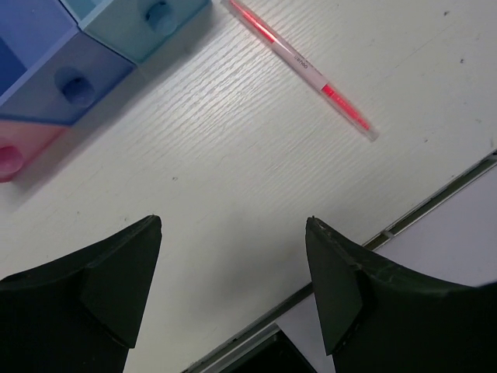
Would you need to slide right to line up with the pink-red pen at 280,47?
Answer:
Yes
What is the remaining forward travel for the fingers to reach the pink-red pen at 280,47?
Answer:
14.0 cm
